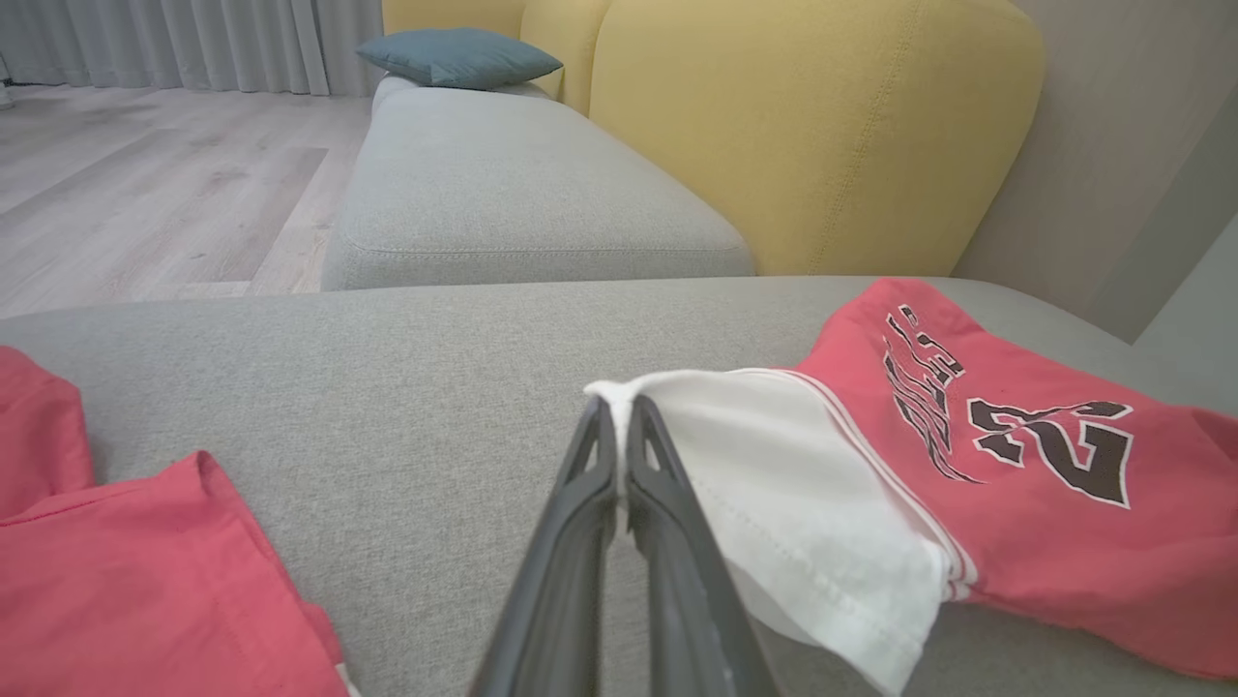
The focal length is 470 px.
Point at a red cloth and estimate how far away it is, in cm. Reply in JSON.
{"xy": [152, 606], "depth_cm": 14.3}
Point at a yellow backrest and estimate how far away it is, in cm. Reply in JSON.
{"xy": [832, 112], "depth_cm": 57.7}
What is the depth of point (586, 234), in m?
0.580
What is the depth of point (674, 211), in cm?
66.7
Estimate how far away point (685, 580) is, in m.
0.065
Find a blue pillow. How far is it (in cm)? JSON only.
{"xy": [470, 59], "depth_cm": 136.5}
